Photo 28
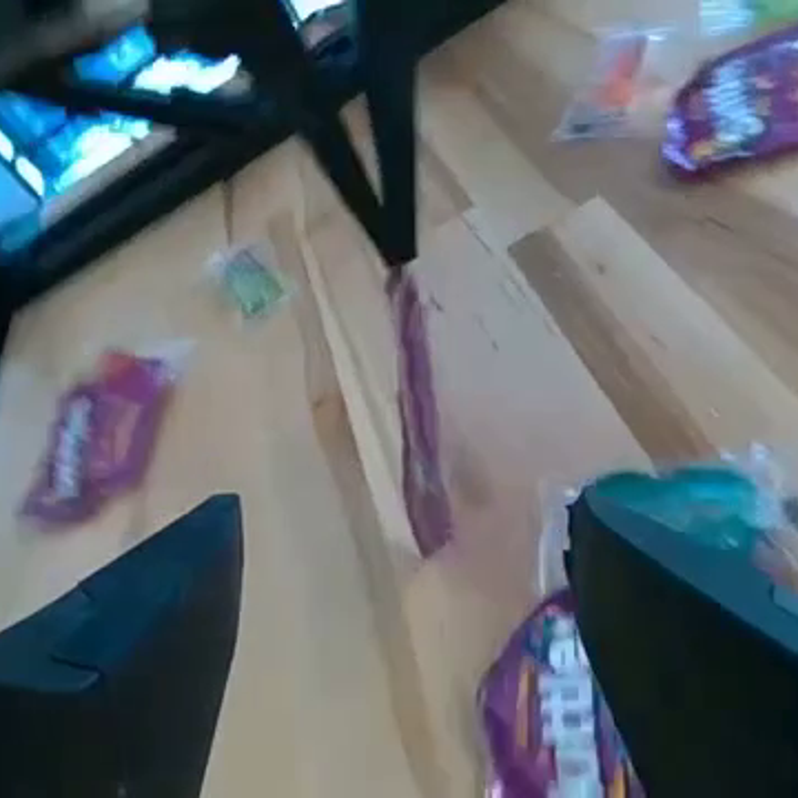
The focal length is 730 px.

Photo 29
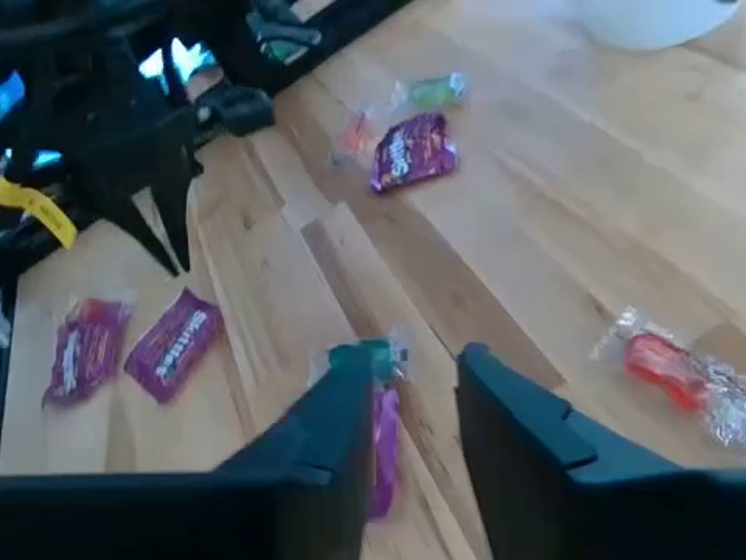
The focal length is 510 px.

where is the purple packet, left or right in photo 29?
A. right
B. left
B. left
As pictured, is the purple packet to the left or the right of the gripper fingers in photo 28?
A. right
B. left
A. right
